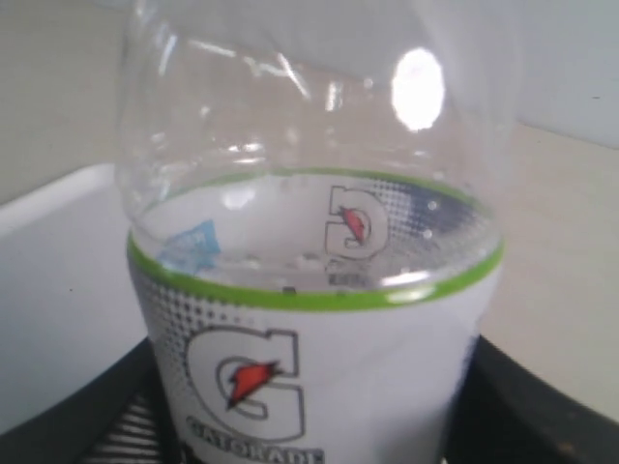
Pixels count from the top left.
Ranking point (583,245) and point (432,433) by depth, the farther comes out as point (583,245).
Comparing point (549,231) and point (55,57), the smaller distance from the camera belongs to point (549,231).
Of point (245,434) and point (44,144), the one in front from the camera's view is point (245,434).
